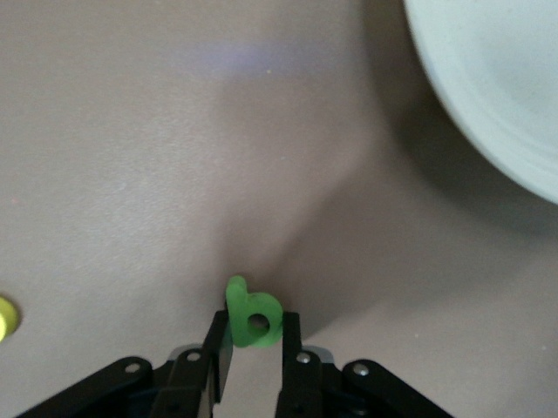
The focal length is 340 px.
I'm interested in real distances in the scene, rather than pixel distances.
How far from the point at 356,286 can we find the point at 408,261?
2.6cm

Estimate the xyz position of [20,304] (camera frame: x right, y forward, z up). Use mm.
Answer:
(-126, 162, -46)

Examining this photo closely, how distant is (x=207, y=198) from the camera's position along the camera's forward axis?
14.7cm

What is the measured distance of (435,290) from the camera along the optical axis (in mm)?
155

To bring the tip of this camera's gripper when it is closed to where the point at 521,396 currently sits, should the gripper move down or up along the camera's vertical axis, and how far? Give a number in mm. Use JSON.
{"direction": "down", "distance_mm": 34}

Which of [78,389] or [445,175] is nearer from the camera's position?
[78,389]

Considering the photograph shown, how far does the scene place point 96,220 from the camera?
151 millimetres

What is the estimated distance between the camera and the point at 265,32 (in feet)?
0.426

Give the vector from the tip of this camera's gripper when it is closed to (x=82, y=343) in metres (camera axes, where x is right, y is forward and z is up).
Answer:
(-0.088, 0.003, -0.007)

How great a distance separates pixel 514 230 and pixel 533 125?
1.78 inches

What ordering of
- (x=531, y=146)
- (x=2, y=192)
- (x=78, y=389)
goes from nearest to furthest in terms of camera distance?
(x=78, y=389) → (x=531, y=146) → (x=2, y=192)

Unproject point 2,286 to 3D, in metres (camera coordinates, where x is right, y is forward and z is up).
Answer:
(-0.133, 0.160, -0.036)

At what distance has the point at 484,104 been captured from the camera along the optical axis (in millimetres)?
123

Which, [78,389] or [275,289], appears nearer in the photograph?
[78,389]

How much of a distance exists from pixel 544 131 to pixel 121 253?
0.183 metres

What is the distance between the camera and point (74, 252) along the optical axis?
15.5 centimetres

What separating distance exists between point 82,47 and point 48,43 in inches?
0.53

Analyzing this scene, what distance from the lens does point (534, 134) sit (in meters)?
0.128

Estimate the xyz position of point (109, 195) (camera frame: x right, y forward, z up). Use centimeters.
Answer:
(-7.6, 14.8, 0.7)

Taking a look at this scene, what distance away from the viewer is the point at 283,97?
13.6cm

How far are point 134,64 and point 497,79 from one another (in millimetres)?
140

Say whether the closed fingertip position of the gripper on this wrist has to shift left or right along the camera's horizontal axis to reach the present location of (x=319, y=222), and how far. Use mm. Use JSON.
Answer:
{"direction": "right", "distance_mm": 28}

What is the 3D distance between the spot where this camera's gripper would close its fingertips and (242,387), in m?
0.032

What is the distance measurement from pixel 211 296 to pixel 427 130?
120 mm

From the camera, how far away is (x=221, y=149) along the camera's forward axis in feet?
0.464

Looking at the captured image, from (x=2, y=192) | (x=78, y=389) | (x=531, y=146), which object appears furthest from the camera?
(x=2, y=192)

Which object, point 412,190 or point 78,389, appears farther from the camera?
point 412,190
